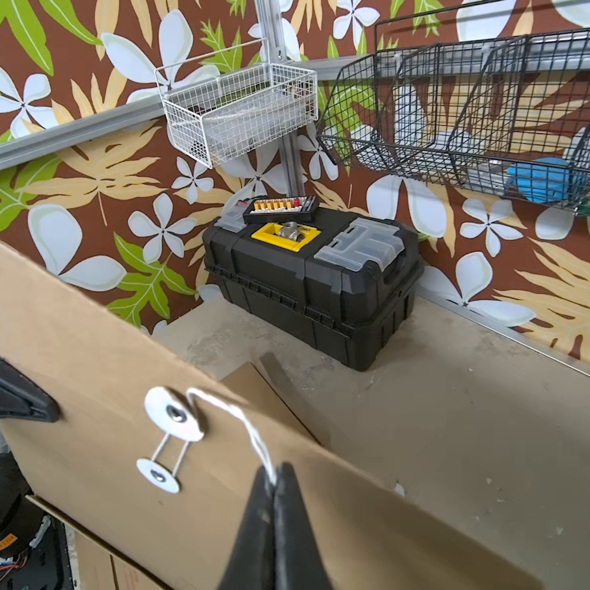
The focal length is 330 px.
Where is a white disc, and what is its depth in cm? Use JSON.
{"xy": [153, 472], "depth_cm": 15.0}
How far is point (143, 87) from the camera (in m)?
0.612
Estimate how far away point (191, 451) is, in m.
0.130
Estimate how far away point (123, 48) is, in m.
0.572
